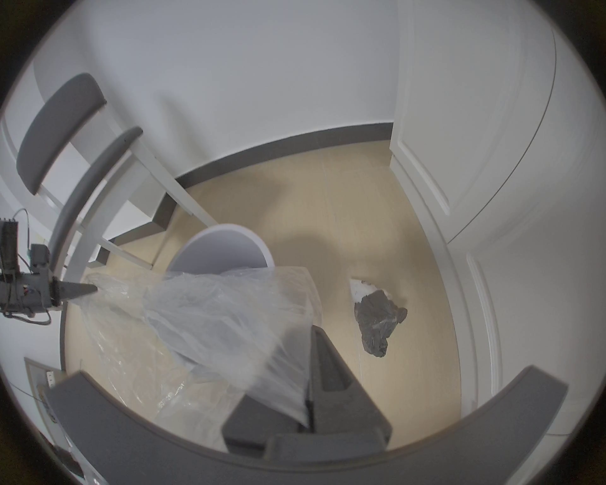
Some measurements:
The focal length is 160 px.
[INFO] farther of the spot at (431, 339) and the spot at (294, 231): the spot at (294, 231)
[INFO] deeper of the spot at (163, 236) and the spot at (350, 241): the spot at (163, 236)
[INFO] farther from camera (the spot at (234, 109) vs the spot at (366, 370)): the spot at (234, 109)
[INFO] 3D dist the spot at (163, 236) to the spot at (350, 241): 33.7 in
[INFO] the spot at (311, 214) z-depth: 21.0 in
